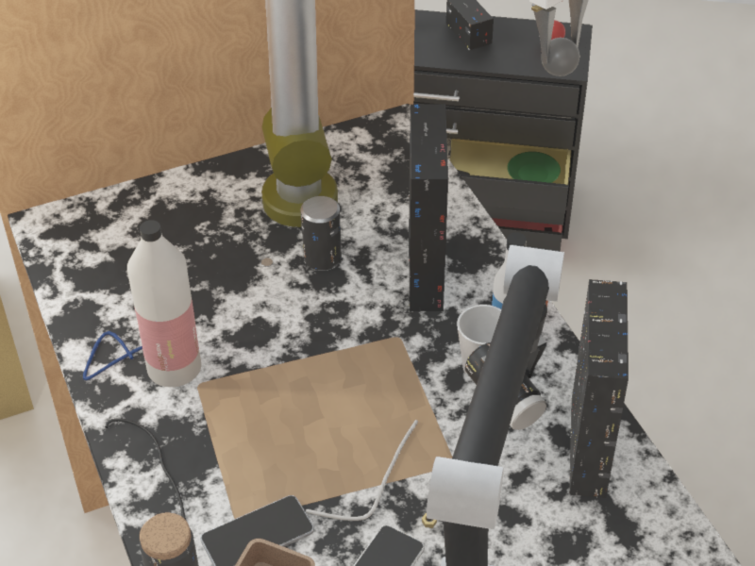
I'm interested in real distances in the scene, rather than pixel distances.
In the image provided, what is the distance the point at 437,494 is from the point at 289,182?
1046 mm

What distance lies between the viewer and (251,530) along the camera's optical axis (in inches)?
78.30

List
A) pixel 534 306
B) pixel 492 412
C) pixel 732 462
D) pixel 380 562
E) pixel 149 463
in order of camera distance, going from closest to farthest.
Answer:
pixel 492 412, pixel 534 306, pixel 380 562, pixel 149 463, pixel 732 462

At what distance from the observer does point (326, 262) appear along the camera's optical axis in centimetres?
235.4

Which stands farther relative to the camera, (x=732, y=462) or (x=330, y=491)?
(x=732, y=462)

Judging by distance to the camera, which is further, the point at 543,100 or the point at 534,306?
the point at 543,100

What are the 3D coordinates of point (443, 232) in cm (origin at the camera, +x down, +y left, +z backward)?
(-8.0, -10.4, -217.2)

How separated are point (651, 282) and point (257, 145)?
4.719 feet

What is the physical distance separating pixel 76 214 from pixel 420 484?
856 millimetres

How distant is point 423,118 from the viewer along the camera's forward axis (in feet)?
7.193

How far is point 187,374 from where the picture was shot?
2.183 meters

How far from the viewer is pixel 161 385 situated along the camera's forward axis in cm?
219.2

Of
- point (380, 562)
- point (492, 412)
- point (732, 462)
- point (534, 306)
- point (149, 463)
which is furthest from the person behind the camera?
point (732, 462)

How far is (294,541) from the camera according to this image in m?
1.982

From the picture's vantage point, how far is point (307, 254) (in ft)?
7.723

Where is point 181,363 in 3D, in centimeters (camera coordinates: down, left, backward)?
(12.7, 30.9, -215.8)

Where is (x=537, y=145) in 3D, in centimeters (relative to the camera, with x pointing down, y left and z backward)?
(-35.7, -41.5, -355.1)

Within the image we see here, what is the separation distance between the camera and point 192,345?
84.92 inches

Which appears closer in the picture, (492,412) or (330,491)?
(492,412)

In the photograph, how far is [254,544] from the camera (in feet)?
6.309

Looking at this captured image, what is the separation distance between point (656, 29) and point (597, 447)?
2780mm

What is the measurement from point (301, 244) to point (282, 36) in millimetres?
400

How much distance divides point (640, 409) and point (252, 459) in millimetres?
1508
